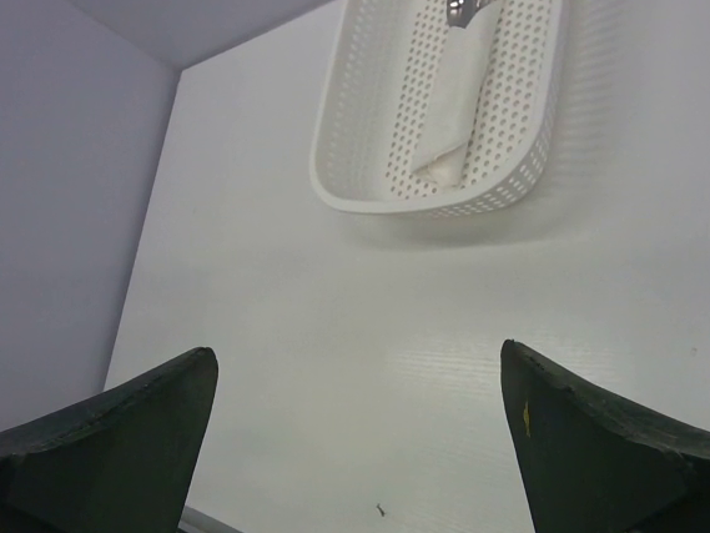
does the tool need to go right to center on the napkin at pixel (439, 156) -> yes
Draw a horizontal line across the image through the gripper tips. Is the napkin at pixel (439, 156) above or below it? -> above
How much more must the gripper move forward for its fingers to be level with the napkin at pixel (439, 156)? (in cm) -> 32.6 cm
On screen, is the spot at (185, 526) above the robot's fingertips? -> no
